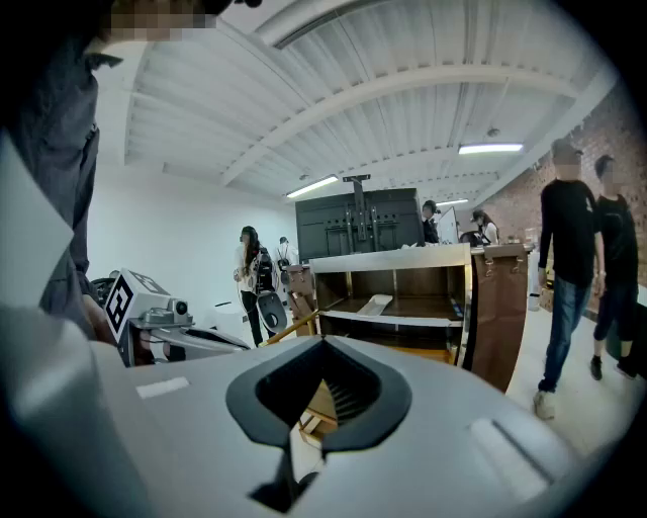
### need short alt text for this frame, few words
Wrist-camera view of a busy workshop room

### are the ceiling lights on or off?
The ceiling lights are on.

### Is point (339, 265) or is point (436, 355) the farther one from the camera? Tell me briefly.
Farther: point (339, 265)

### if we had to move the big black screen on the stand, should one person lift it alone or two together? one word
Two

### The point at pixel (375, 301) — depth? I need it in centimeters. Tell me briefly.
Somewhere near 79.7 cm.

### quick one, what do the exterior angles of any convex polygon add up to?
They always add up to 360 degrees.

